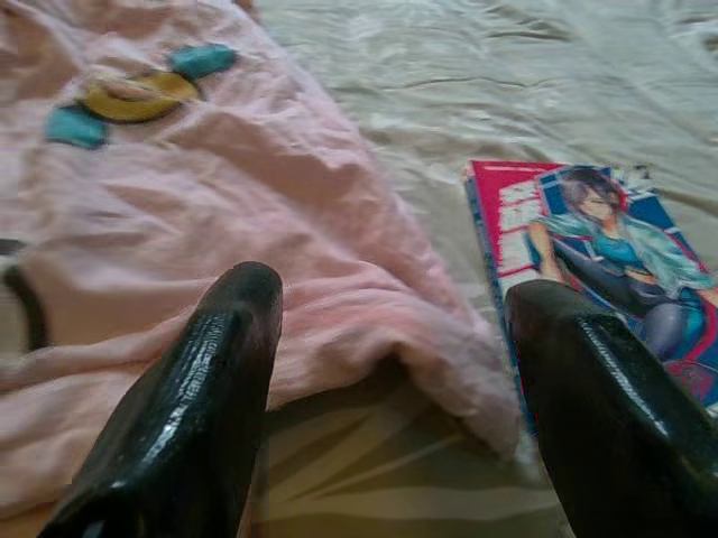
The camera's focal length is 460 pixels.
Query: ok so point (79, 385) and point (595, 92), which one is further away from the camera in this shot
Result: Point (595, 92) is farther.
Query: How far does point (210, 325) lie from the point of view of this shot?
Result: Roughly 2.7 inches.
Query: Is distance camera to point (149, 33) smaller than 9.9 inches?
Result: no
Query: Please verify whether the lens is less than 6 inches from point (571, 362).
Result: yes
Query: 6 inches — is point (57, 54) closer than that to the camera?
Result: no
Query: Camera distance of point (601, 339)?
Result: Point (601, 339) sits about 2.7 inches away.
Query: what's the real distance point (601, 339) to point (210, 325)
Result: It's about 2.3 inches.
